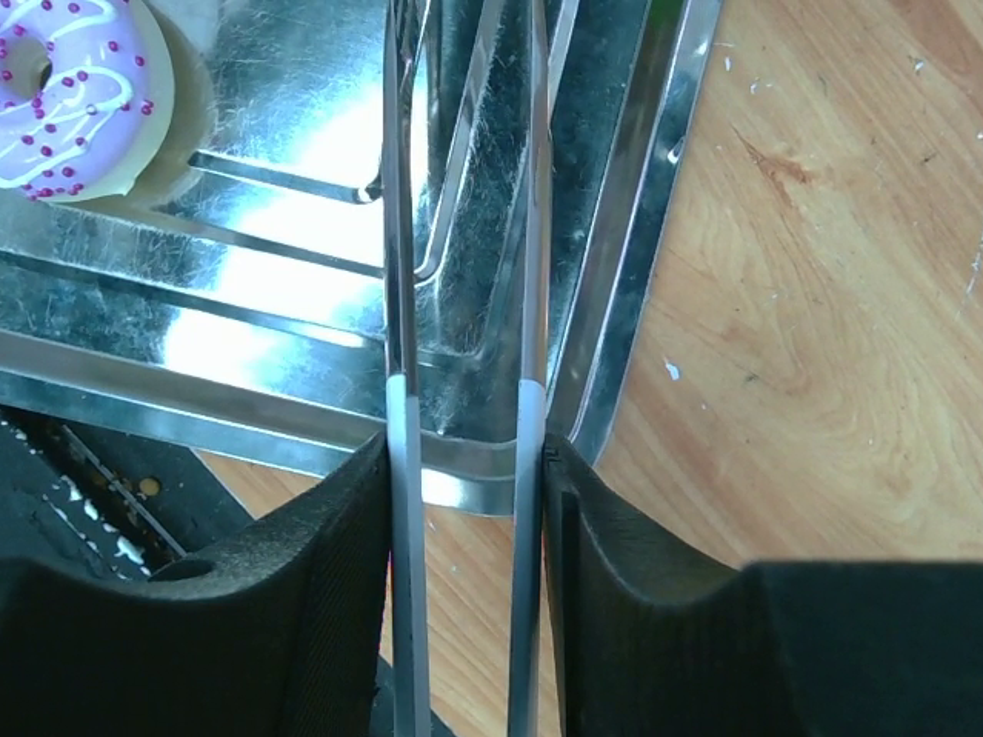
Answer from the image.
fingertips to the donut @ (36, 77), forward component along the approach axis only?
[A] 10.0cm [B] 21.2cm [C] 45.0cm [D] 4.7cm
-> A
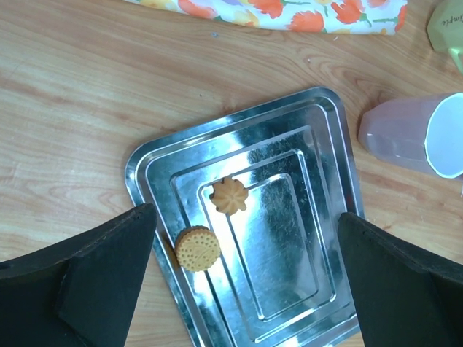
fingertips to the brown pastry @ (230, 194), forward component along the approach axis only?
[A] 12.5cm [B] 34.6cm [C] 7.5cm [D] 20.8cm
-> A
